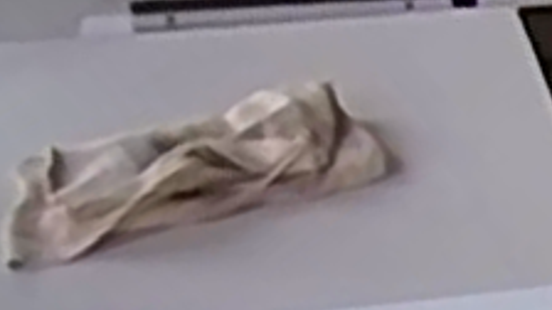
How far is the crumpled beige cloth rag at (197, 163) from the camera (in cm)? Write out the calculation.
Opposite edges: (1, 233), (379, 136)
Actual span ≈ 20.9 cm
Span in pixels = √((379 − 1)² + (233 − 136)²) = 390 px
Focal length ≈ 1610 px
Distance from the camera = focal length × actual span ÷ span in pixels = 1610 × 20.9 ÷ 390 = 86.3 cm
